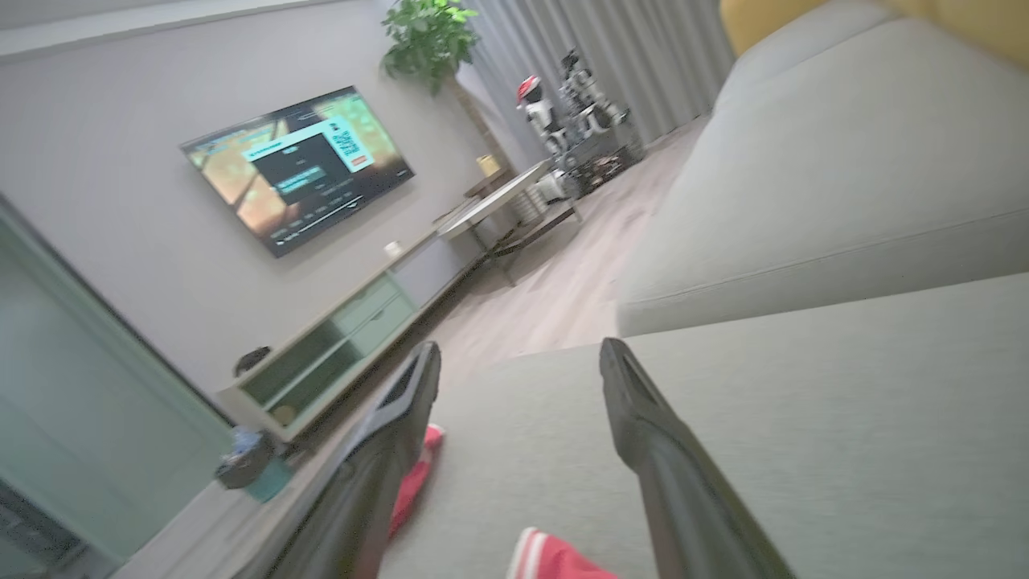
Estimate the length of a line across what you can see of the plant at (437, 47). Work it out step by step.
Actual size ≈ 60.9 cm
Endpoints: (392, 47), (471, 47)
Size in the image = 471 - 392 = 79 px
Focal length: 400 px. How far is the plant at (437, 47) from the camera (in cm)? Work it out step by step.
Distance = focal length · actual size / size in the image = 400 · 60.9 / 79 = 308.4 cm
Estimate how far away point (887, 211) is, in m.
0.406
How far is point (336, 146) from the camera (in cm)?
258.7
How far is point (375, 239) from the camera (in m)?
2.767
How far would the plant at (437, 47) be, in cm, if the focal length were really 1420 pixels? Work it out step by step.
Distance = focal length · actual size / size in the image = 1420 · 60.9 / 79 = 1094.7 cm
